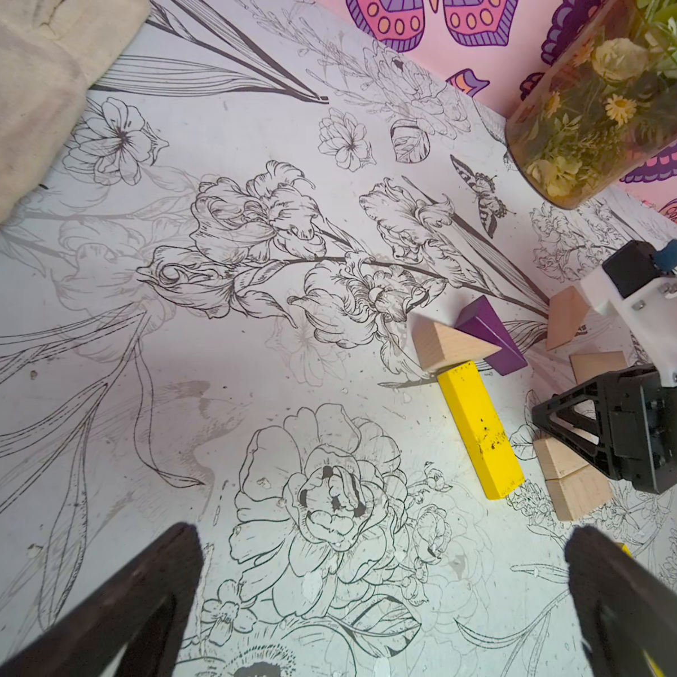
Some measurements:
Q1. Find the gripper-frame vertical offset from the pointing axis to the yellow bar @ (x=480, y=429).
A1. down by 3.7 in

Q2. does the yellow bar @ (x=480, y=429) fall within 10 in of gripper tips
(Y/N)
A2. Y

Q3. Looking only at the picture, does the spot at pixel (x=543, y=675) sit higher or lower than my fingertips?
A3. lower

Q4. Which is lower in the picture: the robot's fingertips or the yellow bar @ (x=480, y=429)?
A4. the robot's fingertips

